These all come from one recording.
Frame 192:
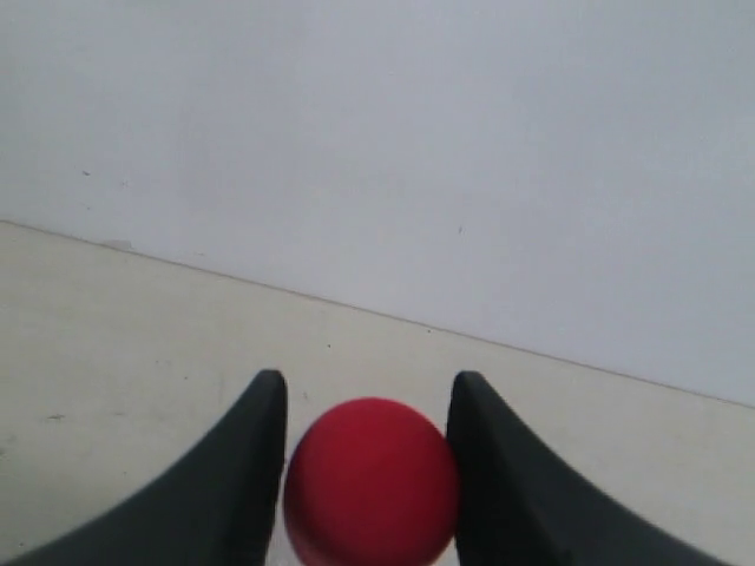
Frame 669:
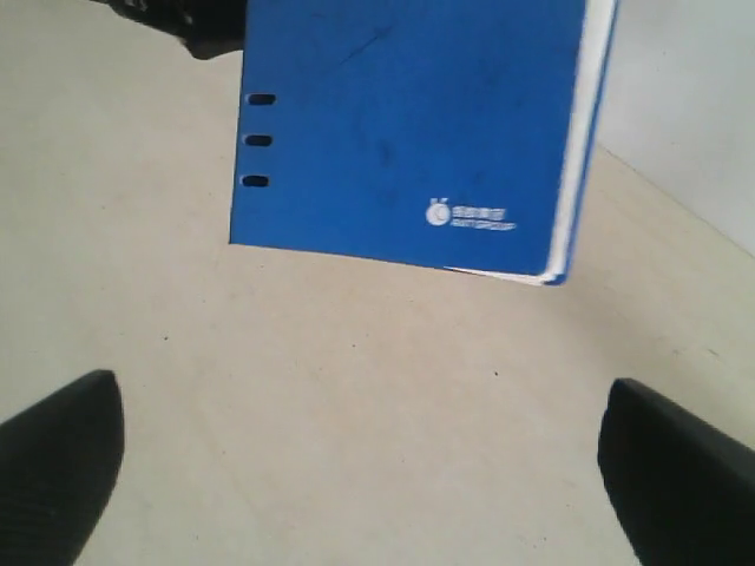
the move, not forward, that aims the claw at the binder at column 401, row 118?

7 millimetres to the right, then 55 millimetres up

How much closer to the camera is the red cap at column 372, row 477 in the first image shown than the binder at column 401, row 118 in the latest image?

42 millimetres

